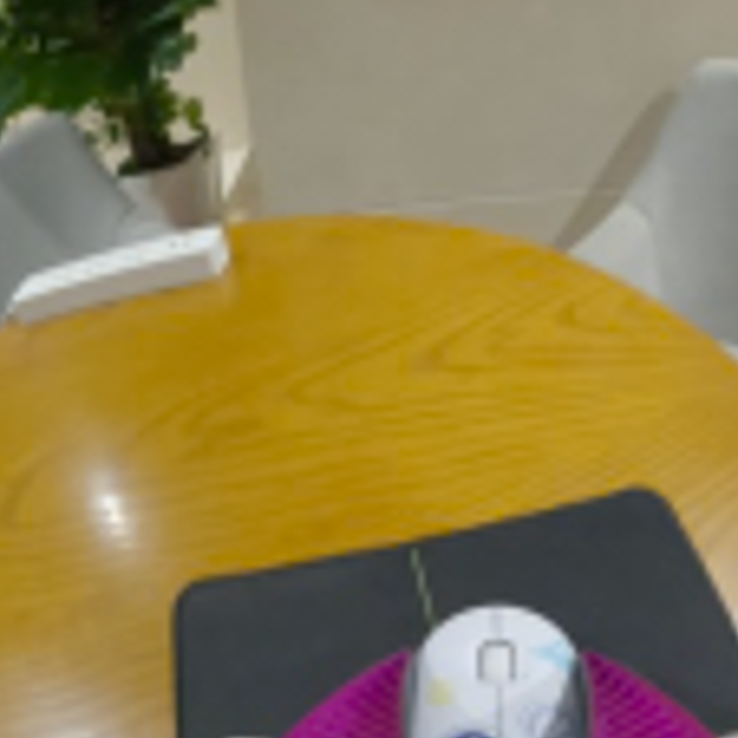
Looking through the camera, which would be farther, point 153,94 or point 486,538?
point 153,94

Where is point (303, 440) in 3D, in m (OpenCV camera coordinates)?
(-0.038, 0.039, 0.320)

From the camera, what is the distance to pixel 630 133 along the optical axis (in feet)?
2.871

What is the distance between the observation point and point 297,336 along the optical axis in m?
0.398

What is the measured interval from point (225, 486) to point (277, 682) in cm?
11.8

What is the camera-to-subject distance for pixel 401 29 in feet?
2.498

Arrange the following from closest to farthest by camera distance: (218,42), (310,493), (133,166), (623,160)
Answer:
(310,493) < (623,160) < (133,166) < (218,42)

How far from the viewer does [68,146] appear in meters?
0.957

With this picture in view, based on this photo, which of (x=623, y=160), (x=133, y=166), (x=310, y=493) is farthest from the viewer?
(x=133, y=166)

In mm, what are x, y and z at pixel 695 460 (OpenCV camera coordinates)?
(173, 46, 267)

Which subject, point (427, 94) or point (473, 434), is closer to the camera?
point (473, 434)

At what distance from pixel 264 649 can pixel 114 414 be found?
212 millimetres

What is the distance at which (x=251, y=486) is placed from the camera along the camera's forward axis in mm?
301

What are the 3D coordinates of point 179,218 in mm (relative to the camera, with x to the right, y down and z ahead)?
(-618, -481, 1707)

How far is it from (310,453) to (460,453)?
8.3 centimetres

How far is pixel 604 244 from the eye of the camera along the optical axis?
28.92 inches

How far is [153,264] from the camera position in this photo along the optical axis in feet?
1.553

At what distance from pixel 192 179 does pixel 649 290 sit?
4.662 ft

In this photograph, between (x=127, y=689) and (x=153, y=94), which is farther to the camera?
(x=153, y=94)

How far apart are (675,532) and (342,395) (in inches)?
7.98

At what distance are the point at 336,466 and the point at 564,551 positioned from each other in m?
0.127

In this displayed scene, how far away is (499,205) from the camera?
3.155ft

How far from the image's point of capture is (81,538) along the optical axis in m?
0.292
